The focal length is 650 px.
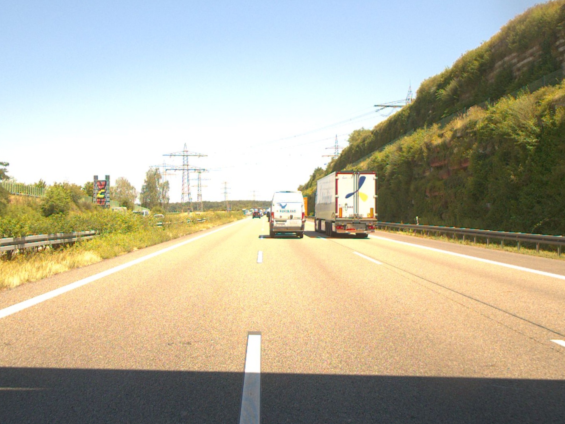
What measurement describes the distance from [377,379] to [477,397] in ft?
2.84

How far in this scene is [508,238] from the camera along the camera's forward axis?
3444 cm

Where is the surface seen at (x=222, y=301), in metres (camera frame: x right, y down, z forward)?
(-1.03, 1.45, 11.07)

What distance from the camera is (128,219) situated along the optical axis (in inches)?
1168

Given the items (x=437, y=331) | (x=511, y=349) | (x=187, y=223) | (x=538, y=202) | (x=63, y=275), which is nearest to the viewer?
(x=511, y=349)

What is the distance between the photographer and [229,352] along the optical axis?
23.0 feet

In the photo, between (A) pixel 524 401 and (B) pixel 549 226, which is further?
(B) pixel 549 226

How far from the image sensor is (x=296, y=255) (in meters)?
22.9

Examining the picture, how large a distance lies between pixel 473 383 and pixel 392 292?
6552 mm

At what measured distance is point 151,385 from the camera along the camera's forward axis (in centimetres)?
570

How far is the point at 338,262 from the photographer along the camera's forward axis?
20.0 meters

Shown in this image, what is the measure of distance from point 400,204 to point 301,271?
5164 centimetres

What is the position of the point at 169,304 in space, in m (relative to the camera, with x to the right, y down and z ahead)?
(-1.89, 1.47, 10.80)

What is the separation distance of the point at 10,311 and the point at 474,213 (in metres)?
37.4

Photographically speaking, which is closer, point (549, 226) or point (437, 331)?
point (437, 331)

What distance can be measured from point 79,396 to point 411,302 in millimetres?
7151

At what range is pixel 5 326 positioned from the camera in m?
8.46

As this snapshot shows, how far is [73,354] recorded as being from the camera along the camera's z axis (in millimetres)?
6852

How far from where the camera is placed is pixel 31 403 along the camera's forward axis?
5.17 m

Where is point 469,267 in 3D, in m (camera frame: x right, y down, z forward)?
(5.32, 1.50, 18.66)

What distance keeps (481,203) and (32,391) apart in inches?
1590

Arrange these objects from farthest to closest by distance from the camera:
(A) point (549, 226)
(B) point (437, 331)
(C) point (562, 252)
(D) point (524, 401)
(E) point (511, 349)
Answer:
(A) point (549, 226) → (C) point (562, 252) → (B) point (437, 331) → (E) point (511, 349) → (D) point (524, 401)

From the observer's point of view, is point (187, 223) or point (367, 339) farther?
point (187, 223)
